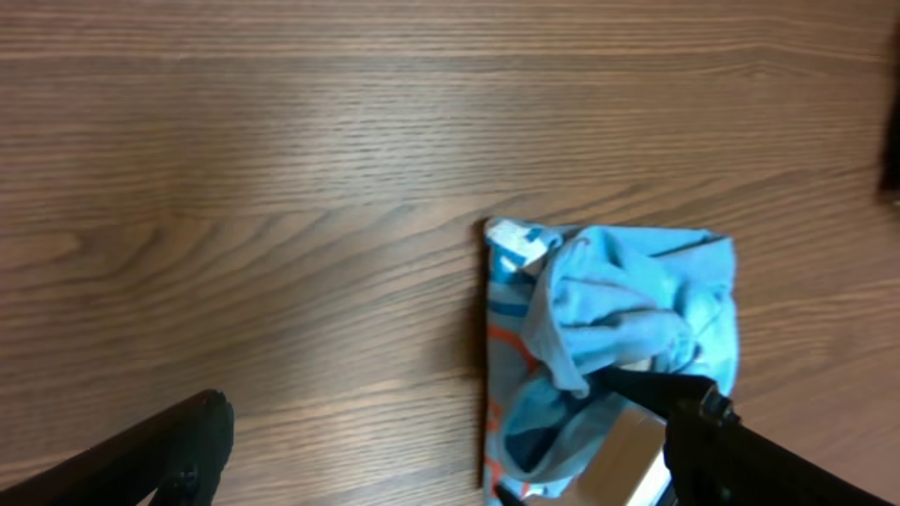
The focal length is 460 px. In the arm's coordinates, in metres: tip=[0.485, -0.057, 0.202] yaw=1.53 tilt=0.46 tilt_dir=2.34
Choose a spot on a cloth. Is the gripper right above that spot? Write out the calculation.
Cloth: at (611, 294)
Where the gripper would land: (344, 264)
Error right in the image ≈ 0.162 m
Error up in the image ≈ -0.017 m
Image right, in the arm's axes = (cos(yaw), sin(yaw)) = (cos(1.53), sin(1.53)) = (0.041, 0.999)
Image up, in the arm's axes = (-sin(yaw), cos(yaw)) = (-0.999, 0.041)
Move = error right × image right + error up × image up = 0.162 × (0.041, 0.999) + (-0.017) × (-0.999, 0.041) = (0.024, 0.161) m
Goal = tip + move = (0.485, -0.057) + (0.024, 0.161) = (0.509, 0.104) m
Distance to move = √(0.024² + 0.161²) = 0.163 m
Lined up (within 0.02 m)? 0.163 ≥ 0.02, so no
